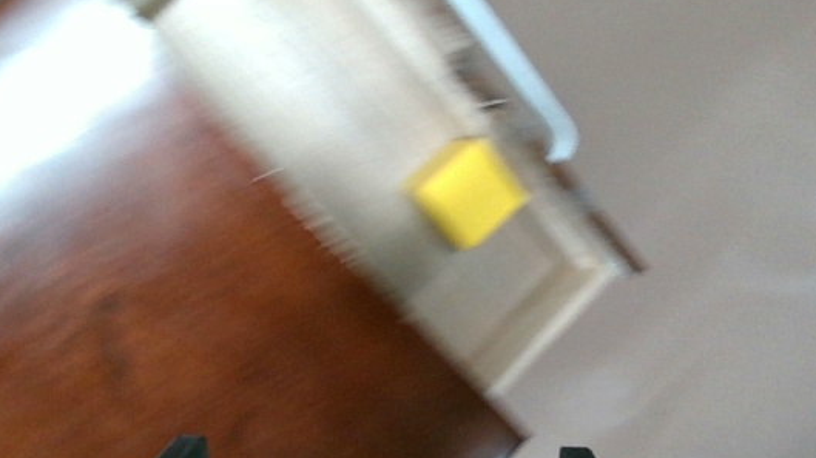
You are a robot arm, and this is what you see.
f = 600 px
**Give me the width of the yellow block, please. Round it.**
Looks like 6cm.

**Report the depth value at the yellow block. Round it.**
Depth: 40cm.

